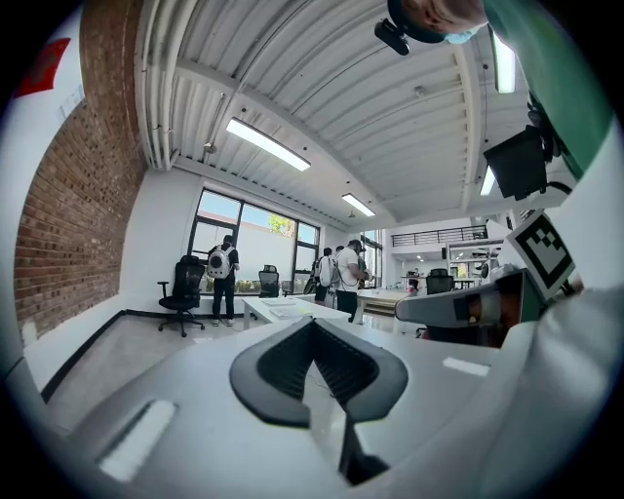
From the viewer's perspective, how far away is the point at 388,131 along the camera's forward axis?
4.763ft

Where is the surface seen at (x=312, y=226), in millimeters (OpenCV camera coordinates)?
(99, -658, 4675)

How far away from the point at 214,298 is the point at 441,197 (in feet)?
16.602

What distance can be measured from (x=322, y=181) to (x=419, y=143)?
182.8 cm

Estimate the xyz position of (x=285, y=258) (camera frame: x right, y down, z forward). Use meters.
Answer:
(-0.650, 0.316, 3.901)

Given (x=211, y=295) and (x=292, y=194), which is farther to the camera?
(x=292, y=194)

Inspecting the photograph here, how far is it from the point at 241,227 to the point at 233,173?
3.863 ft

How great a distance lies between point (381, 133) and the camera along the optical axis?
1.510m

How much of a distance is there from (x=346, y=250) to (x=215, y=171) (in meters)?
2.818

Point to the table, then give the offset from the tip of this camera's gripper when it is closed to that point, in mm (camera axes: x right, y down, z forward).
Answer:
(261, 311), offset (-336, 392, 831)

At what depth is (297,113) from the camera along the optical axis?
1.382m

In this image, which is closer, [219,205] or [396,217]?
[219,205]

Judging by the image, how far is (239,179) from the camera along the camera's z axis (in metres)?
2.738

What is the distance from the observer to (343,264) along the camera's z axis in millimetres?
1881

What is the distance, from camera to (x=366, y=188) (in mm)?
2550

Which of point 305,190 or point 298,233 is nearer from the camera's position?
point 305,190

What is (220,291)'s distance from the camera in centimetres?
218.2

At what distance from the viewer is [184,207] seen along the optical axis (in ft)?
7.024
